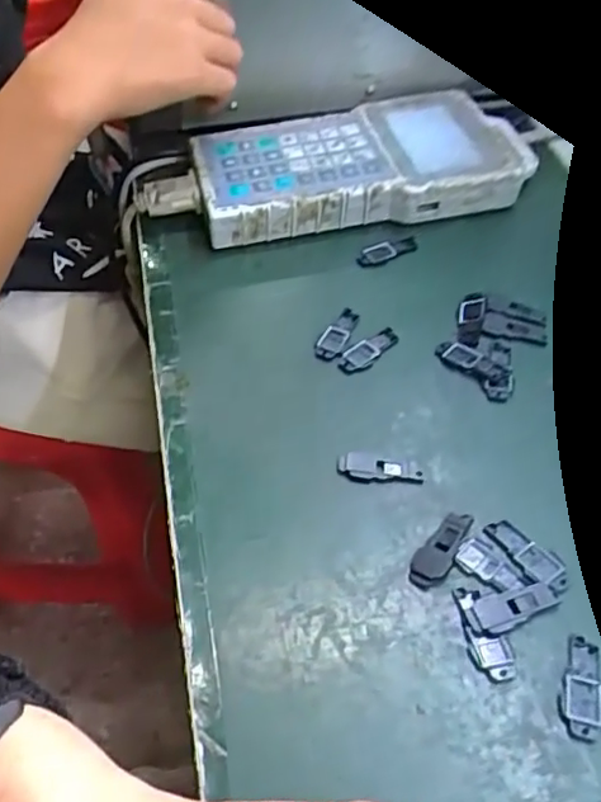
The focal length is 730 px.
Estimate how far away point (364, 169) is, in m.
0.483
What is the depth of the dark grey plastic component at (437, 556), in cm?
33.0
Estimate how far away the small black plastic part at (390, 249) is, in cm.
46.7
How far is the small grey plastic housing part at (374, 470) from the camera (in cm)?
36.0
